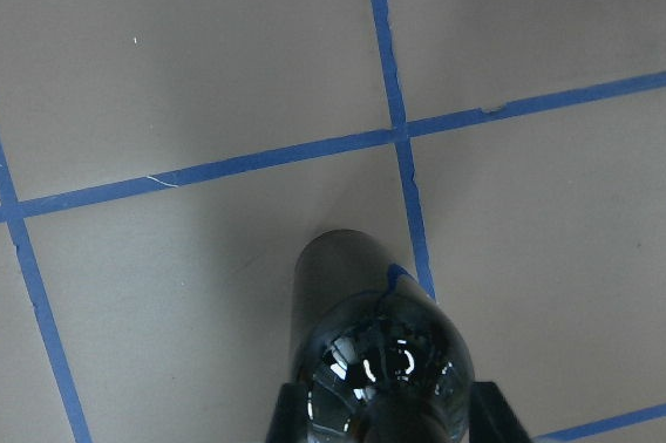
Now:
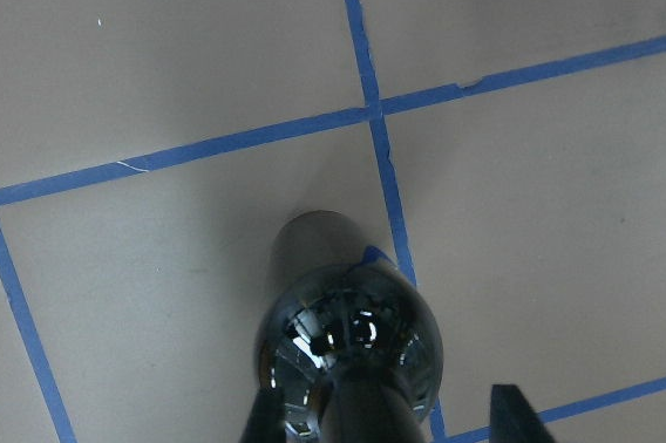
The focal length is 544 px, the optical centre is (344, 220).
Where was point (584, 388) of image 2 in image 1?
[597, 410]
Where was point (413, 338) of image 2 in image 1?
[447, 365]
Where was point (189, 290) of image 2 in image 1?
[212, 304]
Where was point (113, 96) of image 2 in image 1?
[145, 112]
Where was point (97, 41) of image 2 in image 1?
[132, 58]
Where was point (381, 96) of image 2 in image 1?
[407, 119]
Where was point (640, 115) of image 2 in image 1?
[659, 143]
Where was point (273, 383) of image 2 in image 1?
[315, 406]
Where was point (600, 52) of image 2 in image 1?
[622, 81]
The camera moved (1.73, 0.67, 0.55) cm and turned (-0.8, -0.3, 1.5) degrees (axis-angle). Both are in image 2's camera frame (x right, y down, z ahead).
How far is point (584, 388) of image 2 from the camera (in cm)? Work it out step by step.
Match in image 1: (597, 410)
Lens distortion: small
Without the rotation = (597, 410) rotated by (0.8, 0.3, -1.5) degrees = (604, 395)
Shift in x = 604 - 584 = 20 px
Pixels from centre = 604 - 344 = 260 px
Depth = (focal length * move right - pixels from centre * move ahead) / shift = (544 * 1.73 - 260 * 0.55) / 20 = (941.12 - 143) / 20 = 798.12 / 20 = 39.9 cm
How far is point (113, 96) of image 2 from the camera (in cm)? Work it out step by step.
Match in image 1: (145, 112)
Lens distortion: small
Without the rotation = (145, 112) rotated by (0.8, 0.3, -1.5) degrees = (145, 110)
Shift in x = 145 - 113 = 32 px
Pixels from centre = 145 - 344 = -199 px
Depth = (focal length * move right - pixels from centre * move ahead) / shift = (544 * 1.73 - (-199) * 0.55) / 32 = (941.12 - (-109.45)) / 32 = 1050.57 / 32 = 32.8 cm
